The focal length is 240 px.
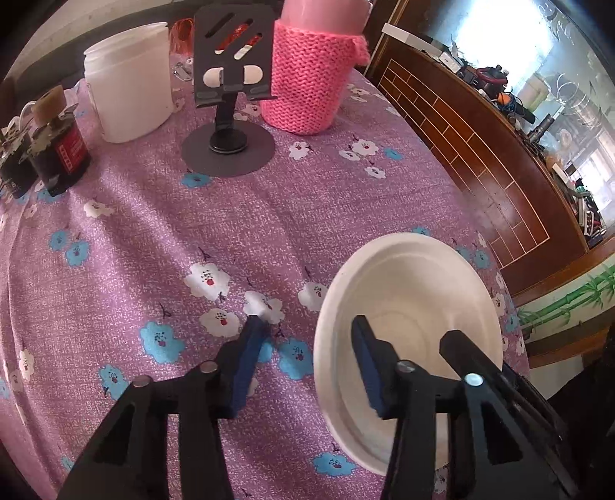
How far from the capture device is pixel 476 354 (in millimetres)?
96

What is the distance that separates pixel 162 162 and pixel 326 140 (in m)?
0.152

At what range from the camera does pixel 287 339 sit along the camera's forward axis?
12.5 cm

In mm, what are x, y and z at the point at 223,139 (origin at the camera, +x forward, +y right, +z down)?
(178, -73, -104)

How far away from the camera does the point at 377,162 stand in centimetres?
20.7

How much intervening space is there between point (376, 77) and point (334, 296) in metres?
1.268

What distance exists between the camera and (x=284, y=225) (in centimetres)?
15.6

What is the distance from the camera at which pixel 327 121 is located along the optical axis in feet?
0.649

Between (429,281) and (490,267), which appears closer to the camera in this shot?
(429,281)

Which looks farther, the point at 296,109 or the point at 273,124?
the point at 273,124

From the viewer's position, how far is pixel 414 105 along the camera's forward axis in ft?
2.388

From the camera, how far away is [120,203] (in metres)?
0.128

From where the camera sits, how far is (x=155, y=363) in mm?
99

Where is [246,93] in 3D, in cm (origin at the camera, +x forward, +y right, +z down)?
(13.6, -4.4, -12.0)

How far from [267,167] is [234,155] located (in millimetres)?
30

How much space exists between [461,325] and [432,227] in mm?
92

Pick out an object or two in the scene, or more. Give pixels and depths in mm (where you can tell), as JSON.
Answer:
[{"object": "white plastic jar", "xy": [130, 100]}, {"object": "red label", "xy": [62, 150]}, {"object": "white bowl", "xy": [415, 292], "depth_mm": 143}, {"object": "dark phone stand", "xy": [230, 96], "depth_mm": 137}, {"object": "purple flowered tablecloth", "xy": [238, 230], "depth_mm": 146}]

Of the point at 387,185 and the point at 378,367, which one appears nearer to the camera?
the point at 378,367
